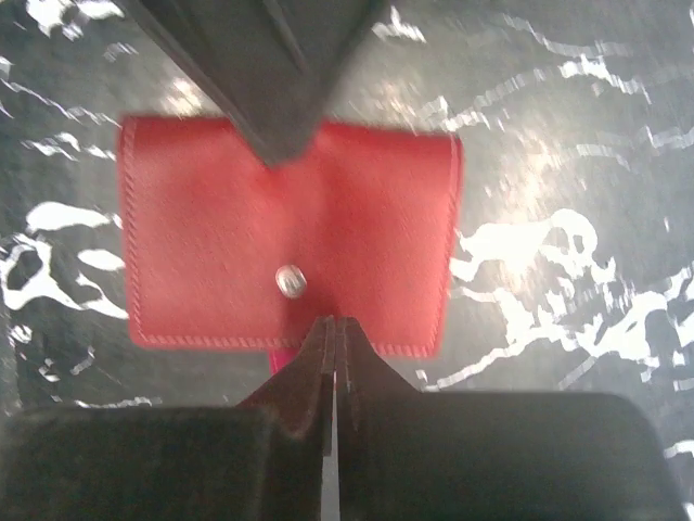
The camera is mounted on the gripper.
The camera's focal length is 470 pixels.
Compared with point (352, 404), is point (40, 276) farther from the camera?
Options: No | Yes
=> Yes
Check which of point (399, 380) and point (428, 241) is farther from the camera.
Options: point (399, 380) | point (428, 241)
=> point (428, 241)
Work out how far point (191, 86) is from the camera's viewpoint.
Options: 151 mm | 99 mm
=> 151 mm
